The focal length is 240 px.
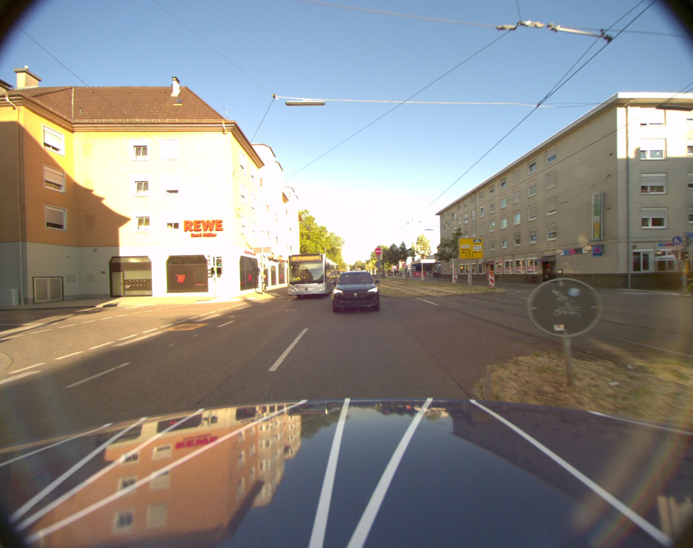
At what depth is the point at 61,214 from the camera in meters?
17.9

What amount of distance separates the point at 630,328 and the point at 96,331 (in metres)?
15.8

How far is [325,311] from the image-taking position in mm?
10735

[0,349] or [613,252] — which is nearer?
[0,349]

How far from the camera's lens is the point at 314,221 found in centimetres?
6358

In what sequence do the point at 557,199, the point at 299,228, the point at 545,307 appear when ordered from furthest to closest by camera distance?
the point at 299,228 > the point at 557,199 > the point at 545,307

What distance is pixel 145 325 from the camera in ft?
29.5

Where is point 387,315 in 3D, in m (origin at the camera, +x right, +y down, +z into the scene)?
(1.51, 1.46, 9.16)

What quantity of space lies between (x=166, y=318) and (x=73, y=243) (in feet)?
53.8

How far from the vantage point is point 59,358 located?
5503mm

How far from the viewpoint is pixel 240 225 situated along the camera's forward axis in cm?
2054

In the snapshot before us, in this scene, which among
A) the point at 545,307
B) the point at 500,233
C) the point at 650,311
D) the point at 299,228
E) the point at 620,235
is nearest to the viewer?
the point at 545,307

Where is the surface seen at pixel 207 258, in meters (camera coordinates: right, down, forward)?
(-10.98, -1.43, 19.03)

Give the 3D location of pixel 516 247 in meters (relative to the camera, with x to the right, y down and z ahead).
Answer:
(21.25, -3.62, 30.69)

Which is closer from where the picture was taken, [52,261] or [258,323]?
[258,323]

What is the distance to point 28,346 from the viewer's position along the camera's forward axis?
21.4 ft

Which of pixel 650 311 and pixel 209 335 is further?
pixel 650 311

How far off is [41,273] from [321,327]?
72.1 ft

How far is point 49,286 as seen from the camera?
55.7ft

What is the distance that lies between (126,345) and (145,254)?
16.5 metres

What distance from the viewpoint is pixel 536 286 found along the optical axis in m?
23.9

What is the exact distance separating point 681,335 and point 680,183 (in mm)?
24949

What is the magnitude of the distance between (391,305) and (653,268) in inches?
928
